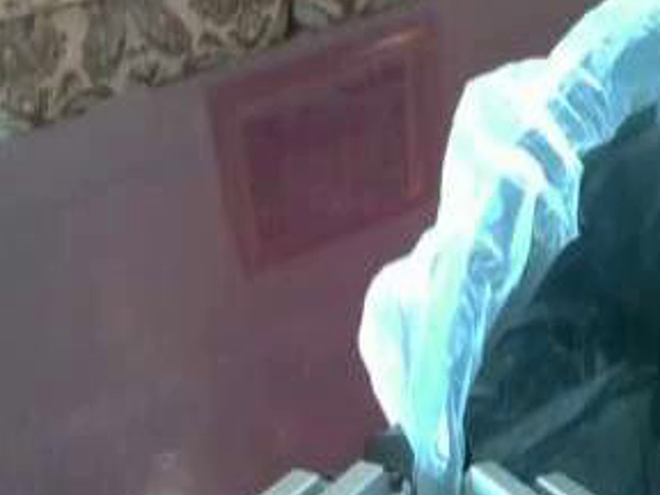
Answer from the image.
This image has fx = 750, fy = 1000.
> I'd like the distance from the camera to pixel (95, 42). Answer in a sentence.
From the viewpoint of this photo, pixel (95, 42) is 118.1 centimeters away.
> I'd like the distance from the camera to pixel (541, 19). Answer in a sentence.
From the viewpoint of this photo, pixel (541, 19) is 86.9 centimeters away.
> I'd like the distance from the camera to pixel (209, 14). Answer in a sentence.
From the viewpoint of this photo, pixel (209, 14) is 121.4 centimeters away.
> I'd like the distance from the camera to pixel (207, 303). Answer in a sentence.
From the viewpoint of this photo, pixel (207, 303) is 66.5 centimeters away.
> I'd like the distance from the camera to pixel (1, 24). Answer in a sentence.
From the viewpoint of this photo, pixel (1, 24) is 114.2 centimeters away.
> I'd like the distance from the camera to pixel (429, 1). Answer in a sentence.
From the viewpoint of this photo, pixel (429, 1) is 91.8 centimeters away.
